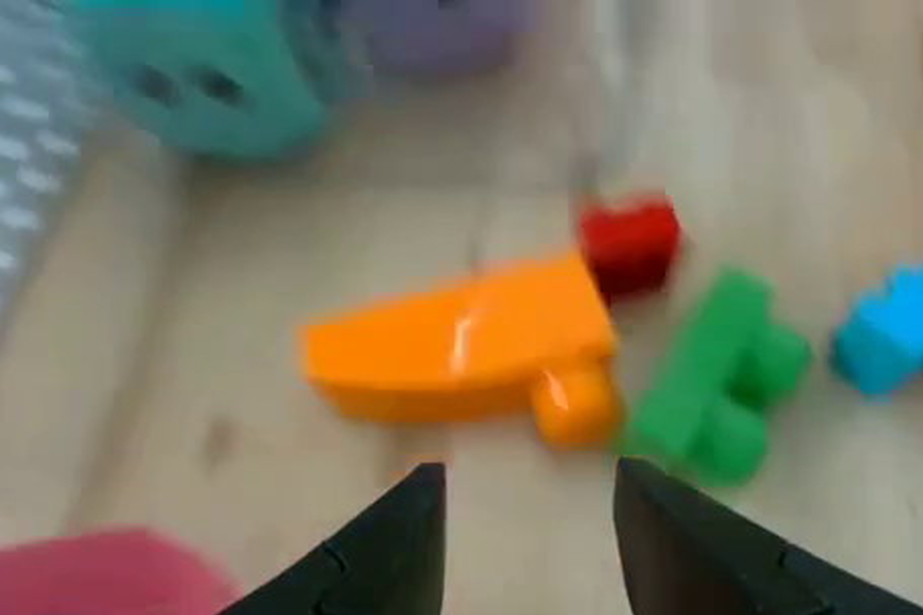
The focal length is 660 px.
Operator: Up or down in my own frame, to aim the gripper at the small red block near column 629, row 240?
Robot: Up.
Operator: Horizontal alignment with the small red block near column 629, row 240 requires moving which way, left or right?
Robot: Right.
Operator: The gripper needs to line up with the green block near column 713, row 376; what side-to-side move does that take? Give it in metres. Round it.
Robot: Right: 0.06 m.
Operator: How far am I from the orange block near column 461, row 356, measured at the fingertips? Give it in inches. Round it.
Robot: 4 in.
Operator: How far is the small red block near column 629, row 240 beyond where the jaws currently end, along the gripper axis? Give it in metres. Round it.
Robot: 0.12 m.
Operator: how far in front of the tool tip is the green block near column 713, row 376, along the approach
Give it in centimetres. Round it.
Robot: 8 cm.
